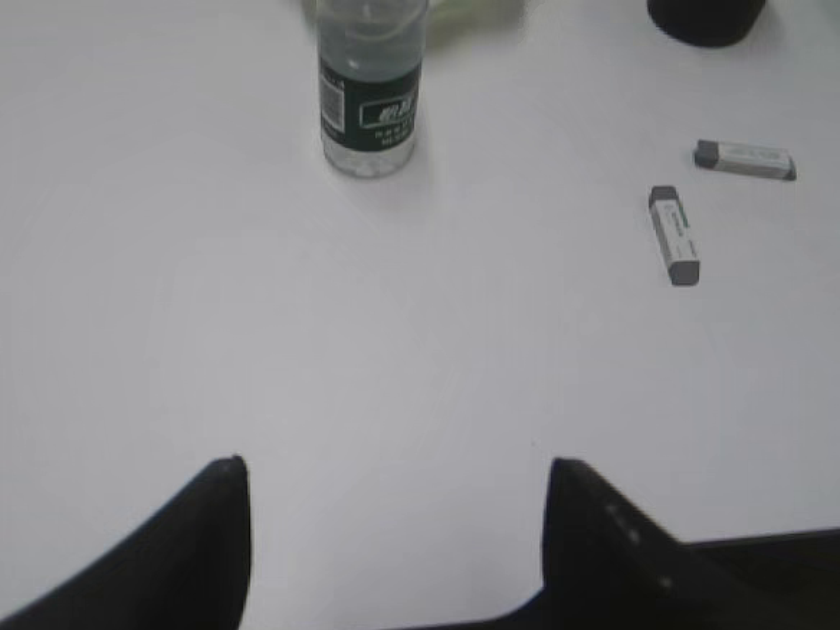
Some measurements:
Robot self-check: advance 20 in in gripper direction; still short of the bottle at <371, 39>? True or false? False.
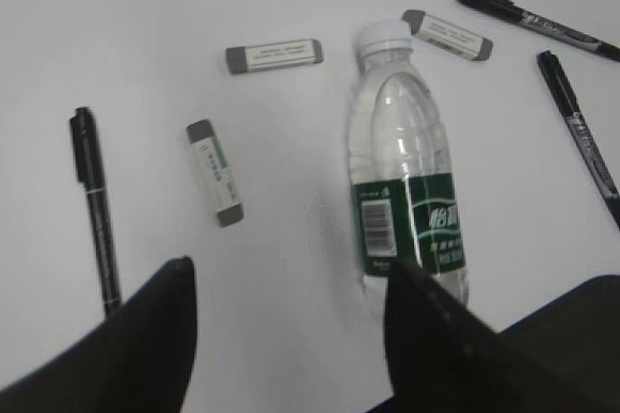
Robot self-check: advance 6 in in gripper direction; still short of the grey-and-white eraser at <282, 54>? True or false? True.
